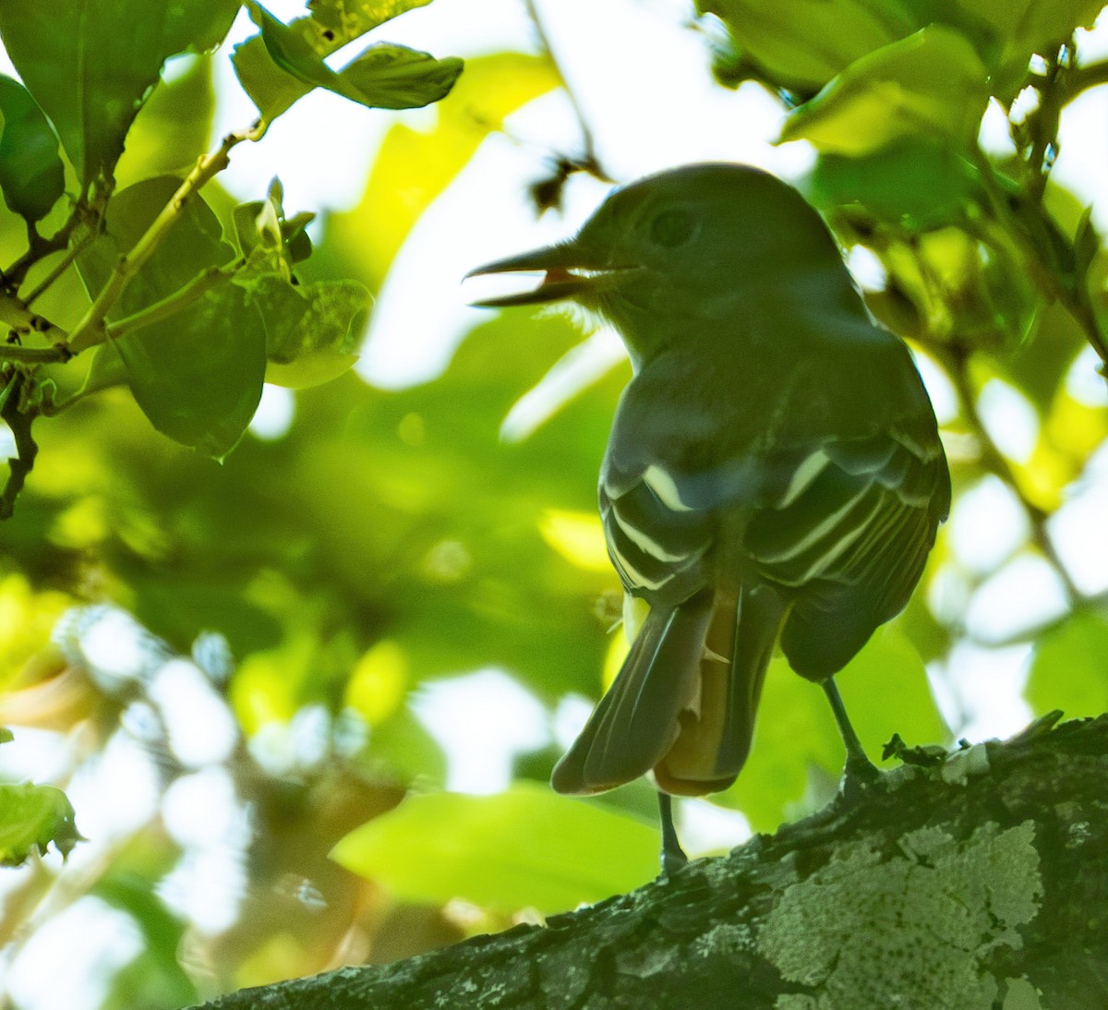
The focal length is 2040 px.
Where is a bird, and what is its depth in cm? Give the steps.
Position in the image: (738, 467)
Opposite edges: (682, 860), (738, 168)
Span in pixels = √((738 - 682)² + (860 - 168)²) = 694 px
Actual span ≈ 16.6 cm
Depth = focal length × actual span / span in pixels = 2040 × 16.6 / 694 = 48.8 cm
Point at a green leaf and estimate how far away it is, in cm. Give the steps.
Position in the image: (502, 850)
Opposite edges: (336, 847), (657, 853)
Span in pixels = √((657 - 336)² + (853 - 847)²) = 321 px
Actual span ≈ 7.4 cm
Depth = focal length × actual span / span in pixels = 2040 × 7.4 / 321 = 47.0 cm
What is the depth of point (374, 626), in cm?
57.7
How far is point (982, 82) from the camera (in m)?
0.381
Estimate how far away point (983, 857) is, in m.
0.395
